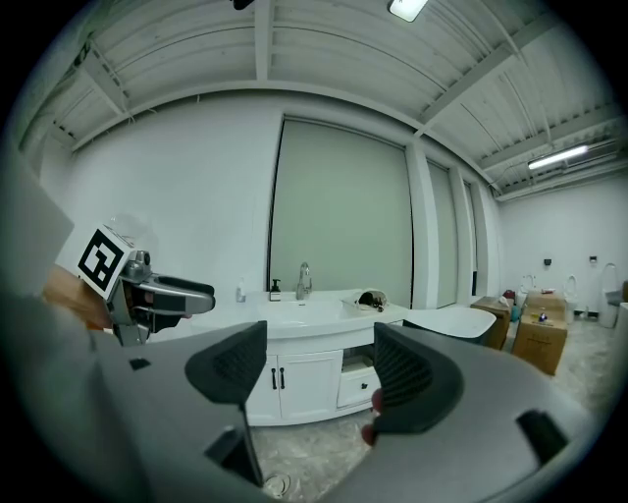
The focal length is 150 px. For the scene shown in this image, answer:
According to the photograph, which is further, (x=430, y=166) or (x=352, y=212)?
(x=430, y=166)

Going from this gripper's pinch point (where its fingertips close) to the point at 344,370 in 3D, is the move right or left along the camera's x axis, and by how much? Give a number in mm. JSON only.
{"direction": "right", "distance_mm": 151}

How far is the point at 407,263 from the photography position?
59.57 inches

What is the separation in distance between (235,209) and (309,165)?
804mm

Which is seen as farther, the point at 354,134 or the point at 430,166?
the point at 430,166

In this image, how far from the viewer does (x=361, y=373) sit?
2.024ft

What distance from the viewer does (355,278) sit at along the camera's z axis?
1.339 meters

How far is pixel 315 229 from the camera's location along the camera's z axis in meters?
1.276

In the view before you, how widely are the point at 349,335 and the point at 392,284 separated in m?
1.051

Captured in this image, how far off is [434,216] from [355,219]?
1.034 metres

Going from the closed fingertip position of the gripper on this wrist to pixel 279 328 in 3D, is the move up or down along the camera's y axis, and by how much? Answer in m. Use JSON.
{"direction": "down", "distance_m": 0.248}

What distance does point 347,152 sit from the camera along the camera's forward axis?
142.2 centimetres

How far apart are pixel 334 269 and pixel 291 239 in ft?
1.483

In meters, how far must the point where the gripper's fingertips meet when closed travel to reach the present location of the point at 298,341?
0.558

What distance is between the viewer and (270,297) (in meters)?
0.931

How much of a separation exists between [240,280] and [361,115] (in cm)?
206.0

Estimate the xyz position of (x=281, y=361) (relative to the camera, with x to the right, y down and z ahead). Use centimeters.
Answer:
(-15.4, 47.2, 54.0)

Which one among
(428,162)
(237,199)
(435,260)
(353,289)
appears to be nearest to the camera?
(237,199)

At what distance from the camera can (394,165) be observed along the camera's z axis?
1.579m

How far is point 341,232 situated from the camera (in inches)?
52.56

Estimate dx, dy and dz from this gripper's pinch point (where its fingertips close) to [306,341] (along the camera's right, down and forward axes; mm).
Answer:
(-36, 326, 457)

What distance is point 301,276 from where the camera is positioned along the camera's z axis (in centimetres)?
100.6

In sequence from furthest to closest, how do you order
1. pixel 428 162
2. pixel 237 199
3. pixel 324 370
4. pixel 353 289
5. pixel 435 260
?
pixel 428 162 → pixel 435 260 → pixel 353 289 → pixel 237 199 → pixel 324 370

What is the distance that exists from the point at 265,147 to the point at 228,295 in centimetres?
122.9

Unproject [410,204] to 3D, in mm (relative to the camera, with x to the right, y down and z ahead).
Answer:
(1139, -561, 1587)

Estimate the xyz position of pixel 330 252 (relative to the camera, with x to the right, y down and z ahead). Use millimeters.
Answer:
(116, 18, 1295)
